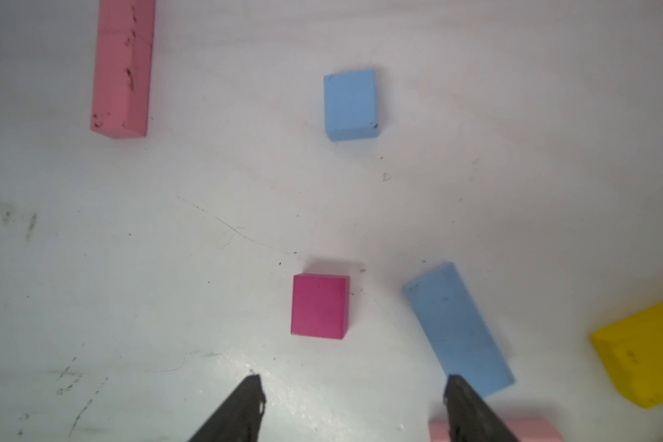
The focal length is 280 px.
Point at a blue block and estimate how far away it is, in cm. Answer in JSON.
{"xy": [466, 349], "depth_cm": 13.5}
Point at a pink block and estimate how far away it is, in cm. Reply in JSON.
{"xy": [320, 294], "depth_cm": 14.3}
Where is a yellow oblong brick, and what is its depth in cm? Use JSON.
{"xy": [656, 336], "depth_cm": 12.3}
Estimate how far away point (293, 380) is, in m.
0.162
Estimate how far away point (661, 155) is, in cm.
13.9
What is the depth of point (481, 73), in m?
0.154
